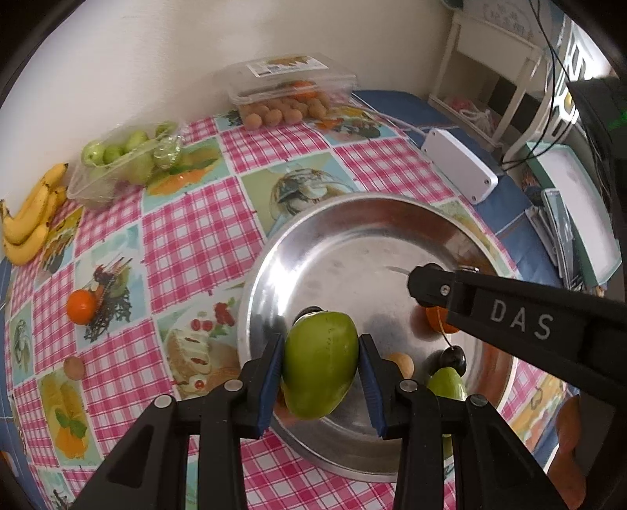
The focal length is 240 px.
Edge to edge, the green mango spans three centimetres.
The distance from the steel bowl at pixel [353, 219] to the green mango at pixel [319, 363] is fifteen centimetres.
The camera depth at the green mango is ten centimetres.
